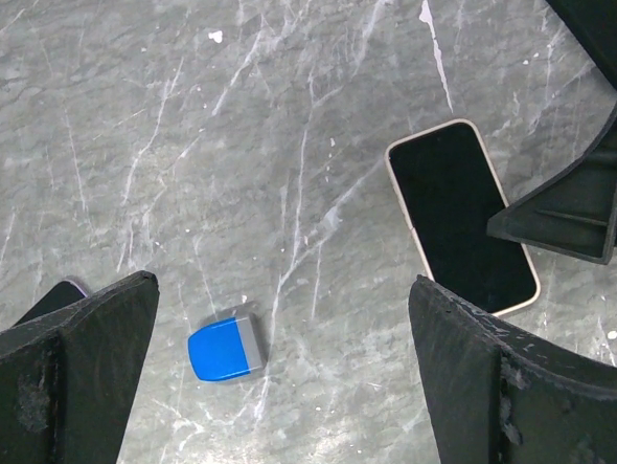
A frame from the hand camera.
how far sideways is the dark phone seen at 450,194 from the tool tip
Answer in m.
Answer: 0.121 right
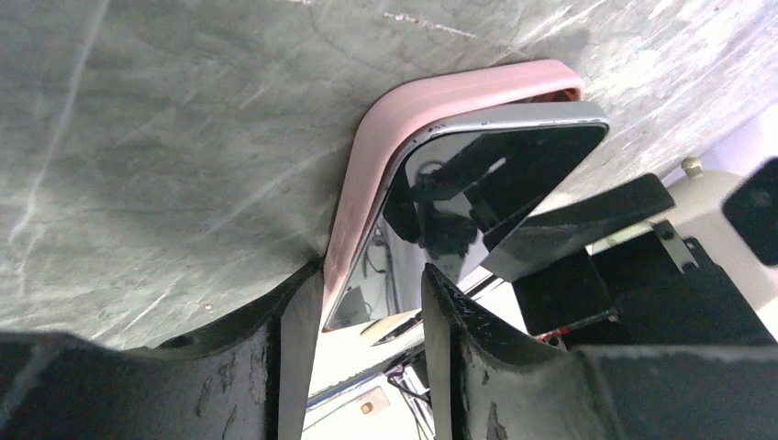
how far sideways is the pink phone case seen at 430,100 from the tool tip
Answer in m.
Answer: 0.016 right
